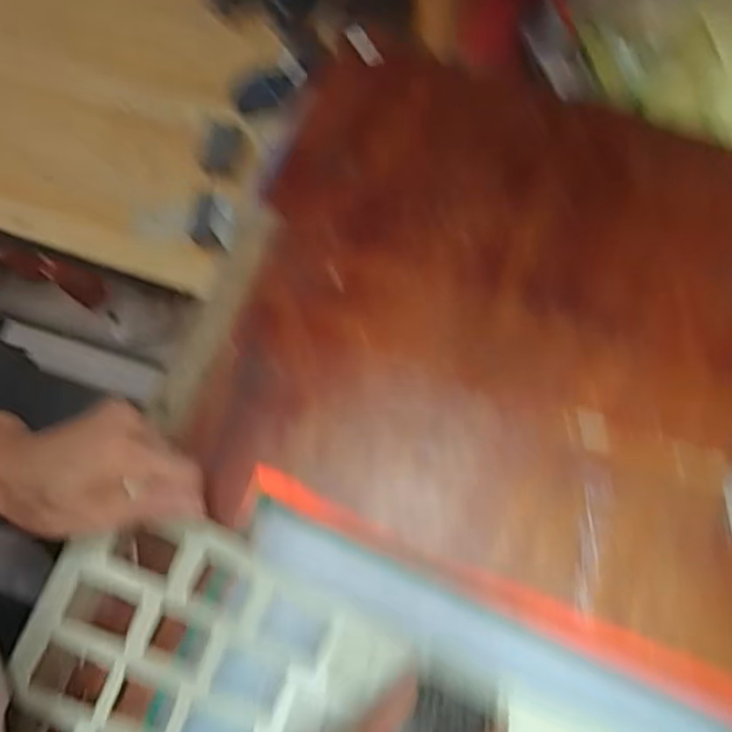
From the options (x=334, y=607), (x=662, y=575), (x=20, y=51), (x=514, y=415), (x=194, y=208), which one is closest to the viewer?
(x=334, y=607)

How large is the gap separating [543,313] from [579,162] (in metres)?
0.134

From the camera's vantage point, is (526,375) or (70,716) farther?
(526,375)

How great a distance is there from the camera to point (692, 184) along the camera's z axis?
0.568 meters

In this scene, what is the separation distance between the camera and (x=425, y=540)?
1.611 ft

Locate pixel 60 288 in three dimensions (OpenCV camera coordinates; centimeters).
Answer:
(-56.3, -14.0, 129.9)

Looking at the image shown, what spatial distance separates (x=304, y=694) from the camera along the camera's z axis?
0.419 metres

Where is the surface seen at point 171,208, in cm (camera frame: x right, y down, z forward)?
(-22.8, -18.4, 82.8)

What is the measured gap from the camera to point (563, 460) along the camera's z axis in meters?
0.510

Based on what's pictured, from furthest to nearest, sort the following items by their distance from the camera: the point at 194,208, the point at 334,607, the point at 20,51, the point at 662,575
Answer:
1. the point at 20,51
2. the point at 194,208
3. the point at 662,575
4. the point at 334,607

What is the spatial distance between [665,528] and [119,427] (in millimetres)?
377

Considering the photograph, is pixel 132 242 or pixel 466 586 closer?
pixel 466 586

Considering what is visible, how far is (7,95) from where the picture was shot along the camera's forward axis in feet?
2.953

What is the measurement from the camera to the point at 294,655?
428 mm

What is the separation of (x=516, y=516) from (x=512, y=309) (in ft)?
0.525

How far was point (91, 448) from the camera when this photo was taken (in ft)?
1.353

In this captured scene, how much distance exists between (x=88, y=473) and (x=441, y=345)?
0.273 meters

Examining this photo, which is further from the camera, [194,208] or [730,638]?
[194,208]

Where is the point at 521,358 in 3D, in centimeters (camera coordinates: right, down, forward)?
(12.0, -0.5, 53.6)

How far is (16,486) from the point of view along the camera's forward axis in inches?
15.99

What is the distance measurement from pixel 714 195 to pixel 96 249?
2.134ft

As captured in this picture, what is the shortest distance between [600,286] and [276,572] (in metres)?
0.324

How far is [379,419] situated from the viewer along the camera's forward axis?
1.751ft
